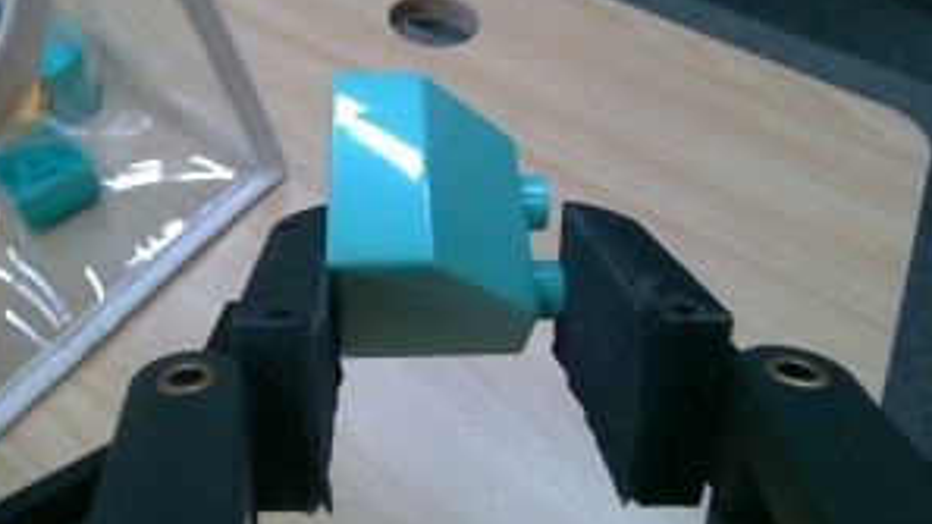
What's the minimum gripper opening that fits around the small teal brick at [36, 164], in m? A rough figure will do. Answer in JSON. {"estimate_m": 0.03}
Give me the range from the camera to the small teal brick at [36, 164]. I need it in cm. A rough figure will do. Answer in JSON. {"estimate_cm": 27}
